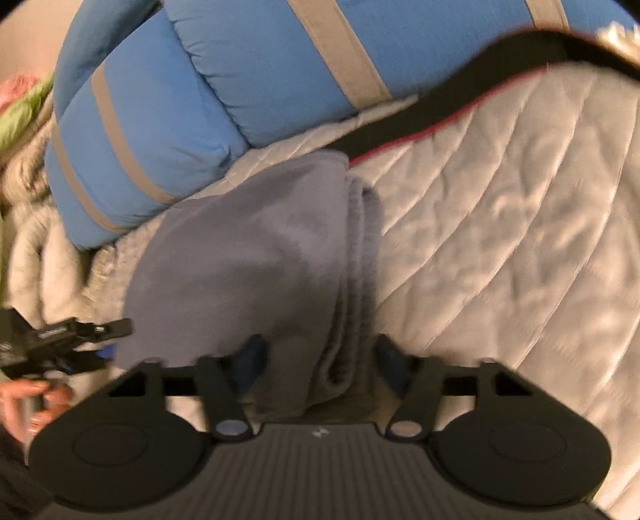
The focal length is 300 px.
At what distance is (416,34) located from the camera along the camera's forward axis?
20.1cm

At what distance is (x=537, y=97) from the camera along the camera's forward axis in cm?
14.9

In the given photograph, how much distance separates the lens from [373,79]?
0.833ft

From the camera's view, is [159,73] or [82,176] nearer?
[159,73]

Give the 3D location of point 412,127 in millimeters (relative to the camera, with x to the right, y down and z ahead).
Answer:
(82, -125, 228)

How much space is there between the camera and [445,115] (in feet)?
0.68

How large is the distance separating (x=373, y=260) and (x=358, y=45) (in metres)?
0.22

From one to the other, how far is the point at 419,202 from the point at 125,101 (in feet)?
1.52

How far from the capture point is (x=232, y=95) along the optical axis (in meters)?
0.32

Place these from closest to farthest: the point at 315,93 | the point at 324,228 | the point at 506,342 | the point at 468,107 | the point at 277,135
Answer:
1. the point at 506,342
2. the point at 324,228
3. the point at 468,107
4. the point at 315,93
5. the point at 277,135

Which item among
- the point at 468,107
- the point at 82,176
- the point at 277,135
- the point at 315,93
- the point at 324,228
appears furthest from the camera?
the point at 82,176

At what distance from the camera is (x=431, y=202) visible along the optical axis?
0.19 m

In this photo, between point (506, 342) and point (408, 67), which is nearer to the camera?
point (506, 342)

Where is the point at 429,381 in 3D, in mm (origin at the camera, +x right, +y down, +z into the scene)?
(32, 31, 77)

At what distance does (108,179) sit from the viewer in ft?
1.46

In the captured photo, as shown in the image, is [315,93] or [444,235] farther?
[315,93]

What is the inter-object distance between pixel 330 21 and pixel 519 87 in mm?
186

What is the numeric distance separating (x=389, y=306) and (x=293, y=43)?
27.6 cm

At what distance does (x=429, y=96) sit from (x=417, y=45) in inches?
2.24

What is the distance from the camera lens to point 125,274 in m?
0.49

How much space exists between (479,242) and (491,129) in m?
0.10

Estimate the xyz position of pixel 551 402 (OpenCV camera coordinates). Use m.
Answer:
(0.061, 0.034, 0.054)

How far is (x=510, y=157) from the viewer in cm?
16.0
